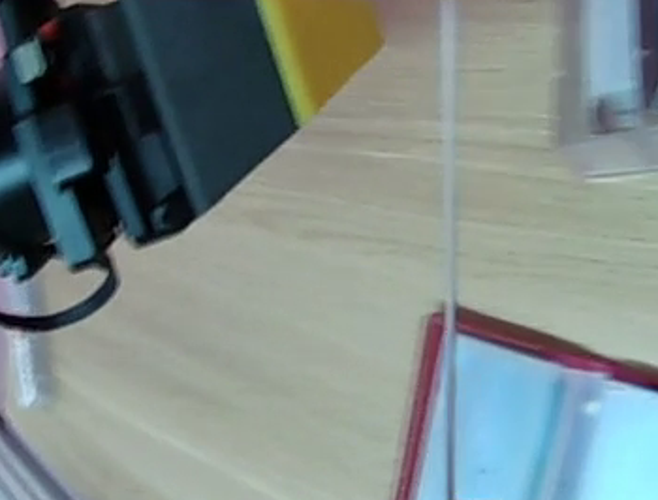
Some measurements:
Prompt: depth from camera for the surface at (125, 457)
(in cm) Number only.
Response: 50.9

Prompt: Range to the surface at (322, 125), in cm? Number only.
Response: 38.6

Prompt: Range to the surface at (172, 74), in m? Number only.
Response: 0.193

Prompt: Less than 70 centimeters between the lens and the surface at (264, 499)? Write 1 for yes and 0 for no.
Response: 1

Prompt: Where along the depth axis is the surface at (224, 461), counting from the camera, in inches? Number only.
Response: 16.8

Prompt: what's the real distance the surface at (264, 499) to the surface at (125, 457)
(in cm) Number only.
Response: 15.0

